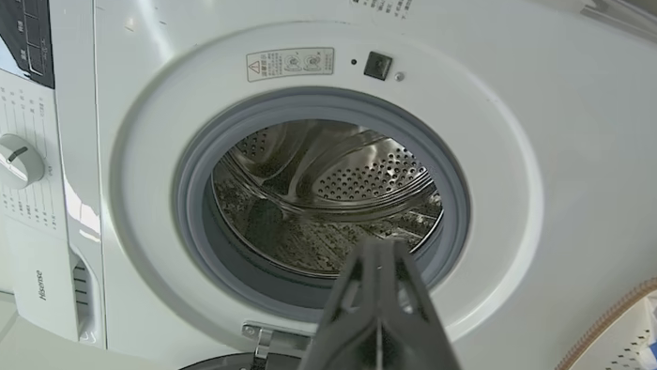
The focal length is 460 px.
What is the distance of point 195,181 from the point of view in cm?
52.0

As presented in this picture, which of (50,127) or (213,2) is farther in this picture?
(50,127)

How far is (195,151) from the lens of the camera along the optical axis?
1.635ft

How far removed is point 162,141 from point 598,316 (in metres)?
0.570

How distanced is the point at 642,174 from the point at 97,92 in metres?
0.543

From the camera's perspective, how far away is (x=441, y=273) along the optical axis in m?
0.568

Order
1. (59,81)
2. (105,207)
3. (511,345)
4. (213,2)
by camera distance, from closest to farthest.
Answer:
1. (213,2)
2. (59,81)
3. (105,207)
4. (511,345)

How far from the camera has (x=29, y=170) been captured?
20.24 inches

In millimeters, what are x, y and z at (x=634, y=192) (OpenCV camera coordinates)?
(325, 7, 466)

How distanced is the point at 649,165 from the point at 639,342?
21.3cm

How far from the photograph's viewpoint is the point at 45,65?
45.7 cm

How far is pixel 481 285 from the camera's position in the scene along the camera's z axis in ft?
1.874

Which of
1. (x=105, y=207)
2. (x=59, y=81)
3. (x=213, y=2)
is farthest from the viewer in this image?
(x=105, y=207)

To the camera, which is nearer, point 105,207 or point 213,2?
point 213,2

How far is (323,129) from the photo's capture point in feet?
2.953

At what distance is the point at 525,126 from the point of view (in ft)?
1.416

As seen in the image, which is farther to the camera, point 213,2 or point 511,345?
point 511,345

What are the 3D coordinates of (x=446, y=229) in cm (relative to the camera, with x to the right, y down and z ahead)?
(13.5, 5.1, 52.6)

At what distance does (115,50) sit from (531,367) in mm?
653

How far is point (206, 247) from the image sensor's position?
22.66 inches

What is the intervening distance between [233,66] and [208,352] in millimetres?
417

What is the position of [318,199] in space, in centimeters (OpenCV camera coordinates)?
(-2.1, 3.0, 96.6)

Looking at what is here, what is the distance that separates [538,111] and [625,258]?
0.788ft
